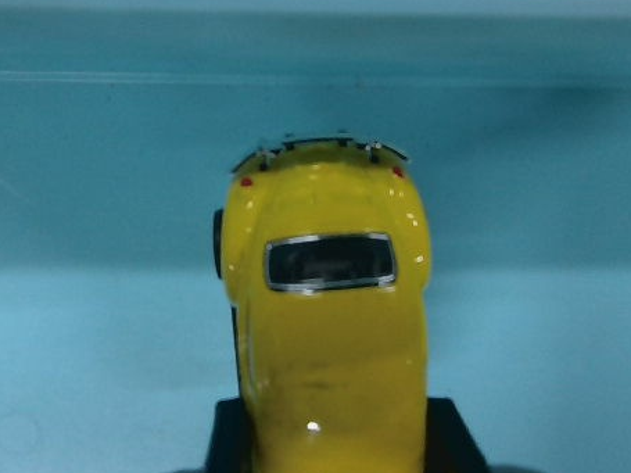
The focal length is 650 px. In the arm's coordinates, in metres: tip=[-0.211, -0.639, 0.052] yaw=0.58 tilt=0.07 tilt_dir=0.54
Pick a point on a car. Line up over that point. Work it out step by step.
Car: at (322, 248)
Going straight down, the gripper lands at: (334, 436)
Offset right in the picture ≈ -0.004 m
Offset up in the picture ≈ 0.050 m
Picture right, in the arm's axes = (cos(yaw), sin(yaw)) = (cos(0.58), sin(0.58)) = (0.836, 0.548)
Picture up, in the arm's axes = (-sin(yaw), cos(yaw)) = (-0.548, 0.836)
Move = offset right × picture right + offset up × picture up = -0.004 × (0.836, 0.548) + 0.050 × (-0.548, 0.836) = (-0.031, 0.040) m
Target = tip + move = (-0.211, -0.639) + (-0.031, 0.040) = (-0.242, -0.599) m
Length of the move = √((-0.031)² + 0.040²) = 0.051 m
Lined up to begin with (within 0.02 m)? 0.051 ≥ 0.02, so no
